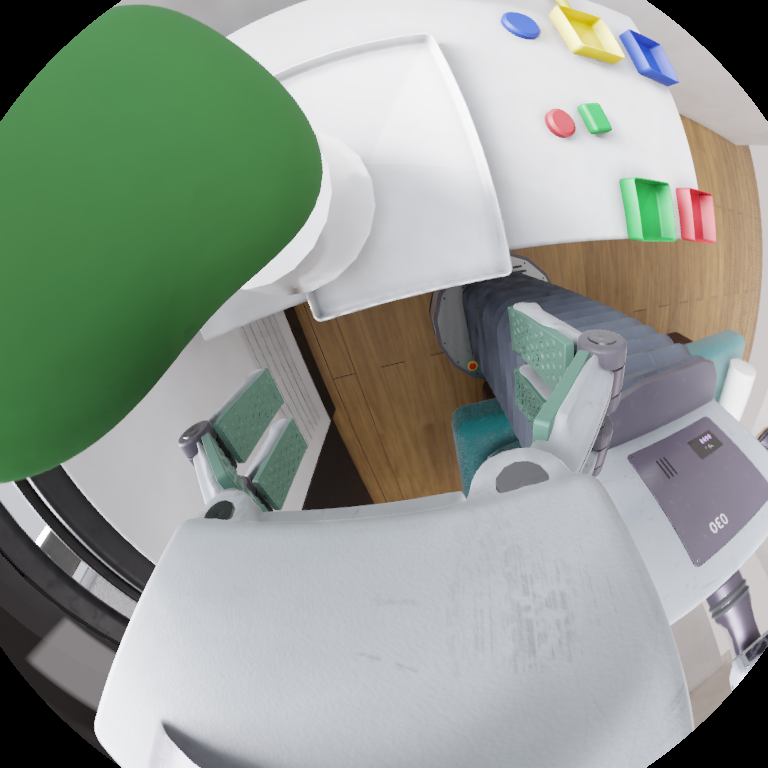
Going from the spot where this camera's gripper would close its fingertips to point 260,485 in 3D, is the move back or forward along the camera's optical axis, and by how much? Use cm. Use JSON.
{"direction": "back", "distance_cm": 2.6}

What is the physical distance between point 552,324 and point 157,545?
27.20 inches

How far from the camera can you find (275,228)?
0.08m

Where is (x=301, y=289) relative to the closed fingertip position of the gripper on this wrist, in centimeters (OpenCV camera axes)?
(-10.8, -11.9, 19.7)

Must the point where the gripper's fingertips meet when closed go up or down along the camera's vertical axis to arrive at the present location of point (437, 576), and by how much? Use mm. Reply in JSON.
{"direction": "down", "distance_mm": 21}

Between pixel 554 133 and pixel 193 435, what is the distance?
58.2 centimetres

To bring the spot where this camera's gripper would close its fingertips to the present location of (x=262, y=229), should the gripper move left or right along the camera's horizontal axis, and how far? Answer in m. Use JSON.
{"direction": "left", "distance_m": 0.043}

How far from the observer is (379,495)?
6.748 feet

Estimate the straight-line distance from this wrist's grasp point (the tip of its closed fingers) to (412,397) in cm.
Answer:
149.8

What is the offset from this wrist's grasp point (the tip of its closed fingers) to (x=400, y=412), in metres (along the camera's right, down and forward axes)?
(0.094, 0.170, 1.541)

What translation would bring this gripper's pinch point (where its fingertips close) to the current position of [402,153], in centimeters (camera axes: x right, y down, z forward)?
(2.2, -34.4, 18.9)

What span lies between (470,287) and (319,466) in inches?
43.26

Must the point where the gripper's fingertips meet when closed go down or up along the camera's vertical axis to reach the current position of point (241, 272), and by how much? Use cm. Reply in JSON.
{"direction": "up", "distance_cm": 3.8}

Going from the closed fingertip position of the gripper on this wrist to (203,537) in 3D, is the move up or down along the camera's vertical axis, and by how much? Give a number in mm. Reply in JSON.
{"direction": "down", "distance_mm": 27}

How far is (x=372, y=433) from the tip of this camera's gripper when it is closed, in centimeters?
166.1

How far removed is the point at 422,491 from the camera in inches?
79.27

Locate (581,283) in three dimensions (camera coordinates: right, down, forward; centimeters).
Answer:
(109.6, -55.8, 121.8)

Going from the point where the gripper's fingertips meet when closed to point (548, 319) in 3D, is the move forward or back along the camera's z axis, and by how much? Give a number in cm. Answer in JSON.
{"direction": "back", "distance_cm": 4.6}

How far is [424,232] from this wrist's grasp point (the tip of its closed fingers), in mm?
343

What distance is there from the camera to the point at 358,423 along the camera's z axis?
1.73 m
